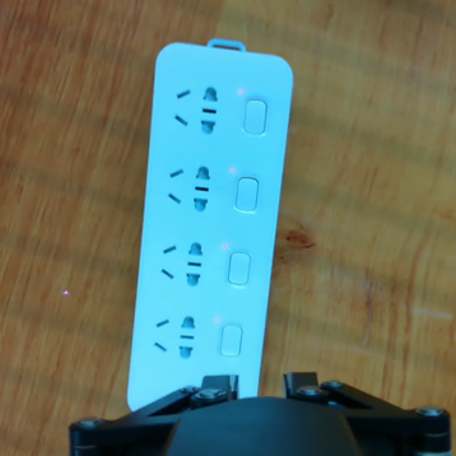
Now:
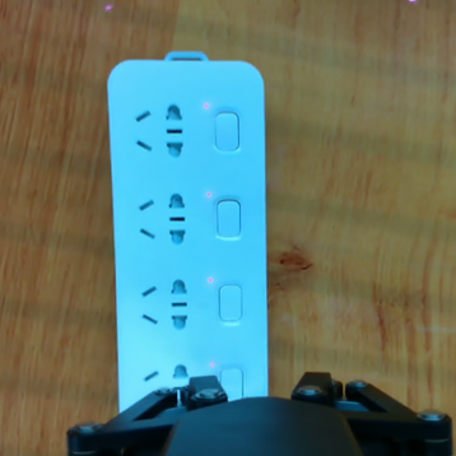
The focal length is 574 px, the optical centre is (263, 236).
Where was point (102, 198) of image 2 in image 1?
[136, 161]
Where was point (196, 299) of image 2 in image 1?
[210, 262]
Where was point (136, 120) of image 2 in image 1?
[177, 97]
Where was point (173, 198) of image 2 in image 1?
[201, 170]
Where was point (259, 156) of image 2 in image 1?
[280, 142]
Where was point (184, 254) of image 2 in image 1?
[204, 220]
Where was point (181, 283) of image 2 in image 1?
[198, 246]
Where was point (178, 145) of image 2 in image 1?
[211, 124]
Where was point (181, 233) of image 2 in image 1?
[204, 202]
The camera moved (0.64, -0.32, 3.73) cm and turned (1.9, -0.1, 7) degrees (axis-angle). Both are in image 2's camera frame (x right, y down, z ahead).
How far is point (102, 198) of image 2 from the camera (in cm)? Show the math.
Same point in image 1: (136, 161)
Lens distortion: small
Without the rotation = (136, 161) rotated by (-1.9, 0.1, -7) degrees = (130, 196)
Shift in x = 130 - 102 = 28 px
Pixels from centre = 130 - 263 = -133 px
Depth = (focal length * move right - pixels from centre * move ahead) / shift = (574 * 0.64 - (-133) * 3.73) / 28 = (367.36 - (-496.09)) / 28 = 863.45 / 28 = 30.8 cm
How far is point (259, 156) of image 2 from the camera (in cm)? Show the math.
Same point in image 1: (280, 142)
Lens distortion: small
Without the rotation = (280, 142) rotated by (-1.9, 0.1, -7) degrees = (271, 160)
Shift in x = 271 - 259 = 12 px
Pixels from centre = 271 - 263 = 8 px
Depth = (focal length * move right - pixels from centre * move ahead) / shift = (574 * 0.64 - 8 * 3.73) / 12 = (367.36 - 29.84) / 12 = 337.52 / 12 = 28.1 cm
